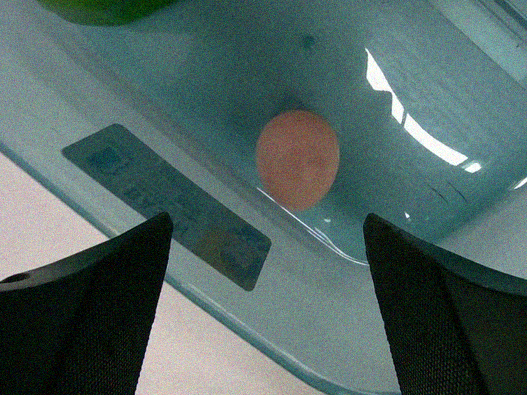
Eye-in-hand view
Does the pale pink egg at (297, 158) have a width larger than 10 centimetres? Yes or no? no
